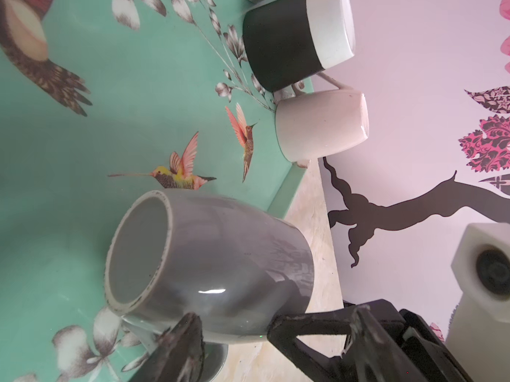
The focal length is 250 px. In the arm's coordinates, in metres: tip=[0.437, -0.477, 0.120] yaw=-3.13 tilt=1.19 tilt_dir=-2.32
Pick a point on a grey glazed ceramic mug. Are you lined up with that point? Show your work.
Grey glazed ceramic mug: at (202, 255)
Spot straight below the gripper: (213, 319)
Error right in the image ≈ -0.011 m
Error up in the image ≈ 0.025 m
Image right, in the arm's axes = (cos(yaw), sin(yaw)) = (cos(-3.13), sin(-3.13)) = (-1.000, -0.012)
Image up, in the arm's axes = (-sin(yaw), cos(yaw)) = (0.012, -1.000)
Move = error right × image right + error up × image up = -0.011 × (-1.000, -0.012) + 0.025 × (0.012, -1.000) = (0.011, -0.025) m
Goal = tip + move = (0.437, -0.477) + (0.011, -0.025) = (0.448, -0.502) m
Length of the move = √(0.011² + (-0.025)²) = 0.027 m
Lined up (within 0.02 m)? 0.027 ≥ 0.02, so no
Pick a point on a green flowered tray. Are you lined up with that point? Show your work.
Green flowered tray: at (27, 158)
Spot straight below the gripper: (213, 319)
Error right in the image ≈ -0.054 m
Error up in the image ≈ 0.065 m
Image right, in the arm's axes = (cos(yaw), sin(yaw)) = (cos(-3.13), sin(-3.13)) = (-1.000, -0.012)
Image up, in the arm's axes = (-sin(yaw), cos(yaw)) = (0.012, -1.000)
Move = error right × image right + error up × image up = -0.054 × (-1.000, -0.012) + 0.065 × (0.012, -1.000) = (0.055, -0.064) m
Goal = tip + move = (0.437, -0.477) + (0.055, -0.064) = (0.492, -0.541) m
Length of the move = √(0.055² + (-0.064)²) = 0.084 m
Lined up (within 0.02 m)? 0.084 ≥ 0.02, so no
